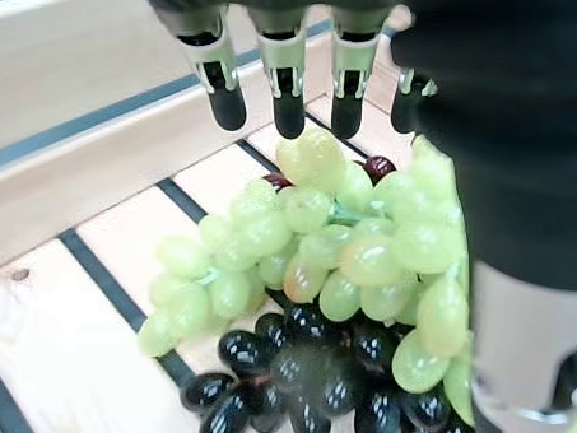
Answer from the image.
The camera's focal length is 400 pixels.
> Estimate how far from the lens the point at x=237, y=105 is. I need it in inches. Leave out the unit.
6.3
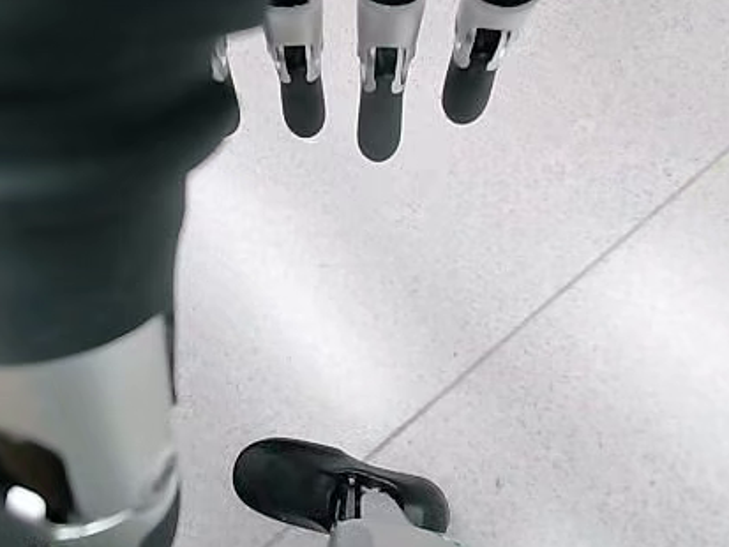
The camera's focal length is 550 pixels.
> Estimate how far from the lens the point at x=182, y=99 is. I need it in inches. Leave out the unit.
2.3
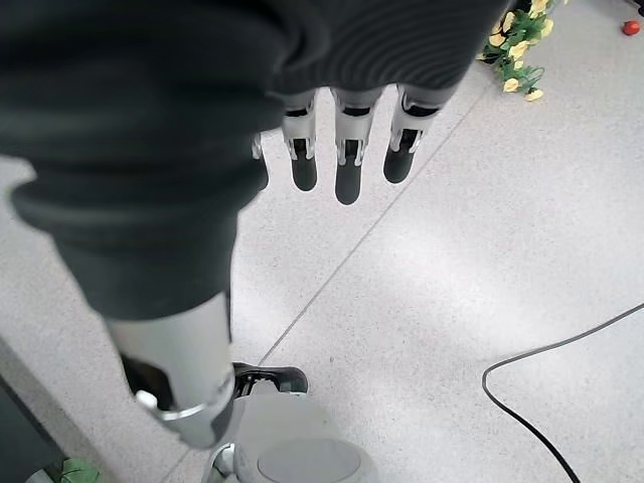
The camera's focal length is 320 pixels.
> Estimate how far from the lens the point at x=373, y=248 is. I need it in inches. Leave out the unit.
23.0
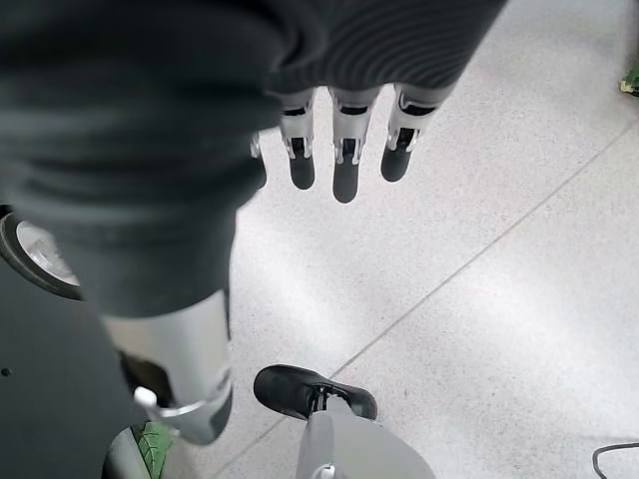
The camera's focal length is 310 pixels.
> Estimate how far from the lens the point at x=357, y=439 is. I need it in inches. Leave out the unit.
9.1
